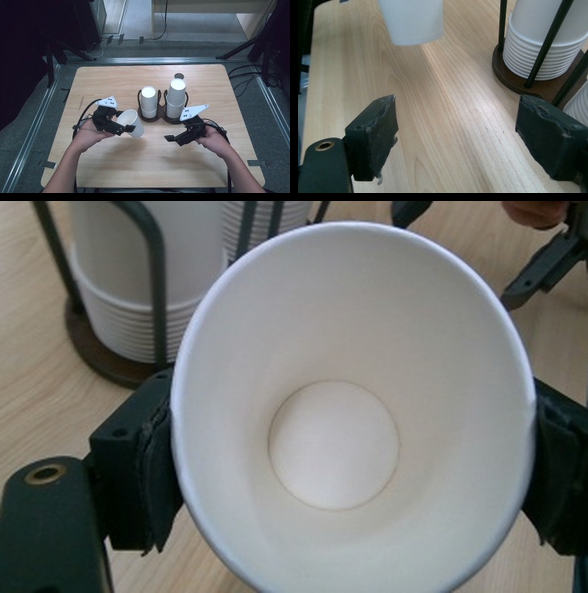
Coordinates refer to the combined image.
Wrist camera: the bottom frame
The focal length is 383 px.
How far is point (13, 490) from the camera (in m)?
0.06
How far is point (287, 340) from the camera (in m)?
0.10
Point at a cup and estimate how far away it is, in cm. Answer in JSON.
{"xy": [356, 409], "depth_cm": 12.9}
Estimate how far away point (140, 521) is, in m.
0.07
